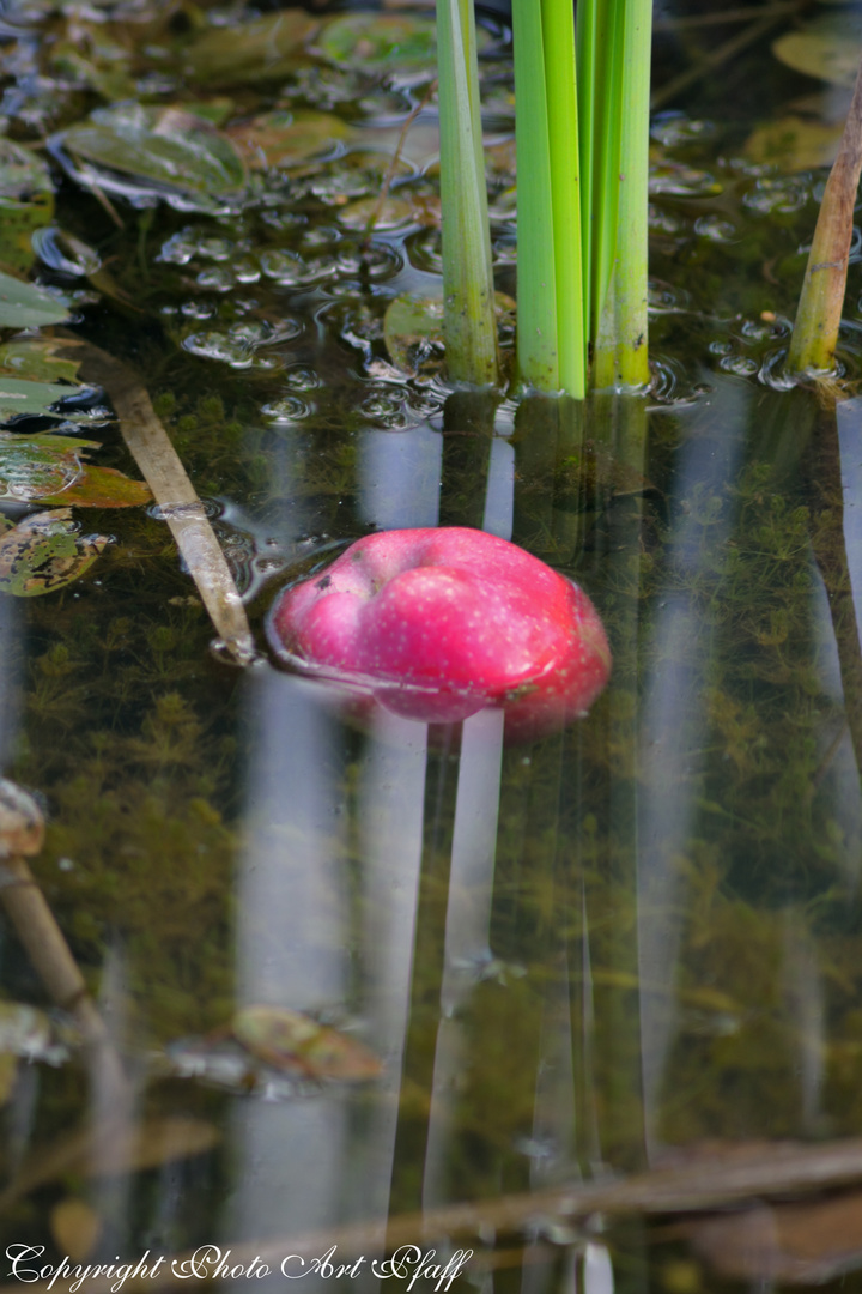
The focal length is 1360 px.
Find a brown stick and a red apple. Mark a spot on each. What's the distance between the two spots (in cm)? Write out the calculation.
Brown stick: at (172, 497), depth ≈ 33.4 cm
Red apple: at (450, 628), depth ≈ 28.0 cm
Gap in the image plane ≈ 7.5 cm
Depth gap = 33.4 − 28.0 = 5.4 cm
Distance = √(gap in the image plane² + depth gap²) = √(7.5² + 5.4²) = 9.2 cm
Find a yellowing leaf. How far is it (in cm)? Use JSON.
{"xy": [303, 1045], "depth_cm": 23.7}
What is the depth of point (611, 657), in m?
0.297
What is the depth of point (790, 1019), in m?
0.241
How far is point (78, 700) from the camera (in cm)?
28.7
